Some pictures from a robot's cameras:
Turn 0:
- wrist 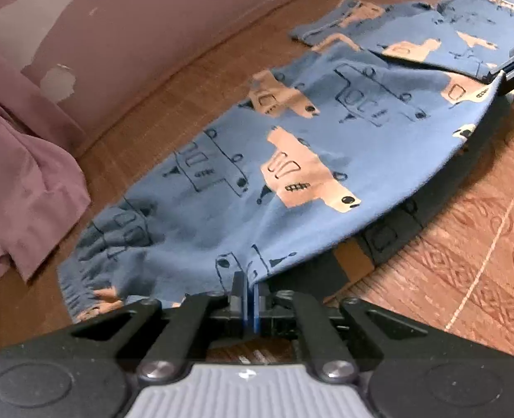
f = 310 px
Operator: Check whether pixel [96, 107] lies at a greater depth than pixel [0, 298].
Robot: Yes.
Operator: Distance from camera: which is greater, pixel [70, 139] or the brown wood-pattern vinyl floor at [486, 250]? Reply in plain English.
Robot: For pixel [70, 139] versus the brown wood-pattern vinyl floor at [486, 250], the deeper object is pixel [70, 139].
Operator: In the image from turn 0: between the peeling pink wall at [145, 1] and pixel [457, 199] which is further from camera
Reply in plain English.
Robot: Given the peeling pink wall at [145, 1] and pixel [457, 199], the farther one from the lens is the peeling pink wall at [145, 1].
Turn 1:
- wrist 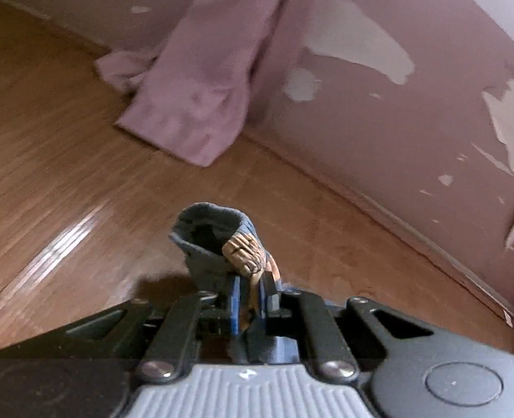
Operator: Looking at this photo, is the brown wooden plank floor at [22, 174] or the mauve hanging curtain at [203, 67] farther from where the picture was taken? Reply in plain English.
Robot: Ranking the brown wooden plank floor at [22, 174] and the mauve hanging curtain at [203, 67] by depth, the farther comes out as the mauve hanging curtain.
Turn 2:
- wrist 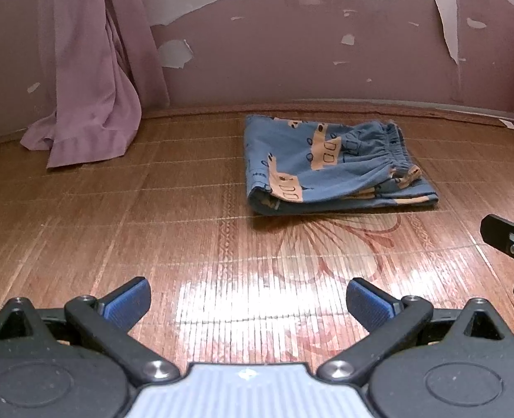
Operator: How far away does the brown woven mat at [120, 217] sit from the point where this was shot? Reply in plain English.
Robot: The range from the camera to the brown woven mat at [120, 217] is 30.1 cm.
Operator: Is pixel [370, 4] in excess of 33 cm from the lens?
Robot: Yes.
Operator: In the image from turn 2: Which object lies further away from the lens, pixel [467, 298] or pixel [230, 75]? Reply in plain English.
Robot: Of the pair pixel [467, 298] and pixel [230, 75], the one farther out is pixel [230, 75].
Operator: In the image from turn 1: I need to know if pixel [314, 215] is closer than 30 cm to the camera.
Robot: No.
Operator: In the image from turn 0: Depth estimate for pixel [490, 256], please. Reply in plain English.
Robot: From the lens, pixel [490, 256] is about 12.1 cm away.
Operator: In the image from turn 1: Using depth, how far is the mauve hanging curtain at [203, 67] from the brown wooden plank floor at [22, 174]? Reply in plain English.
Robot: From the mauve hanging curtain at [203, 67] to the brown wooden plank floor at [22, 174] it is 27.8 cm.
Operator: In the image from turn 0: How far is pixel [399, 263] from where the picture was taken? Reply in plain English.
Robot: The camera sees pixel [399, 263] at a depth of 14.3 cm.
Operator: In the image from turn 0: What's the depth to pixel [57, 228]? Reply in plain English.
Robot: From where the picture was taken, pixel [57, 228] is about 26.0 cm away.
